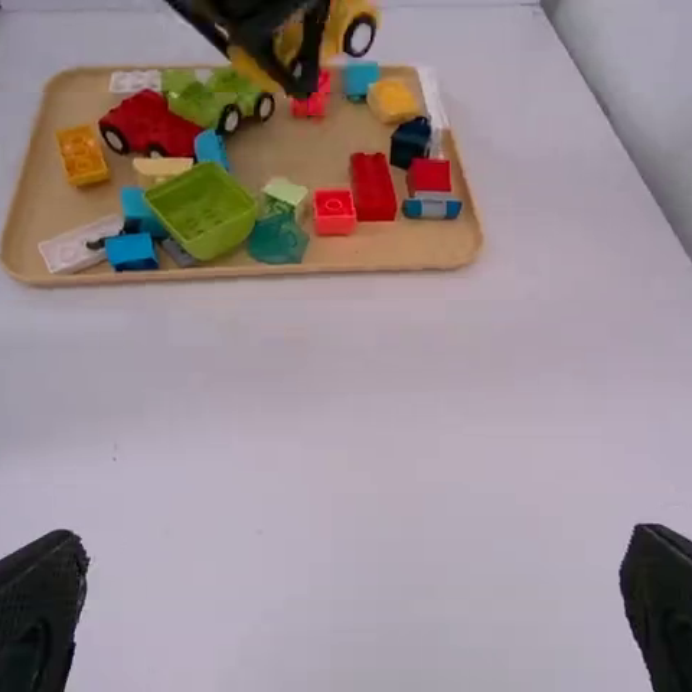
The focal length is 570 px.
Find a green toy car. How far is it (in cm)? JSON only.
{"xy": [216, 104], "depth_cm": 48.4}
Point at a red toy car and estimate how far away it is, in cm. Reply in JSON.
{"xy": [140, 126], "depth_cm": 48.1}
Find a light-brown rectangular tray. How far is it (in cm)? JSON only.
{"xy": [306, 152], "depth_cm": 51.9}
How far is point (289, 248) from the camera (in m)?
0.44
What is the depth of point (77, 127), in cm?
48.0
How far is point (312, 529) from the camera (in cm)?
34.4
